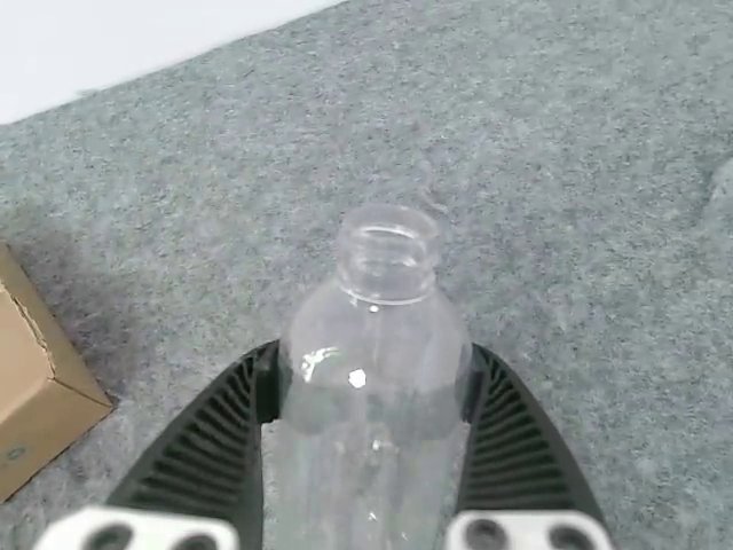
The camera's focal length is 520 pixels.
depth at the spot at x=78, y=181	345 millimeters
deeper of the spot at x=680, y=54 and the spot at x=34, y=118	The spot at x=34, y=118
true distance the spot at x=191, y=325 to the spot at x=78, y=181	144 millimeters
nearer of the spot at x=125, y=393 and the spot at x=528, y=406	The spot at x=528, y=406
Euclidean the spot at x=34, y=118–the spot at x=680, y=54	443 millimeters
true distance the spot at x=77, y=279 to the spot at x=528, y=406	288 millimeters
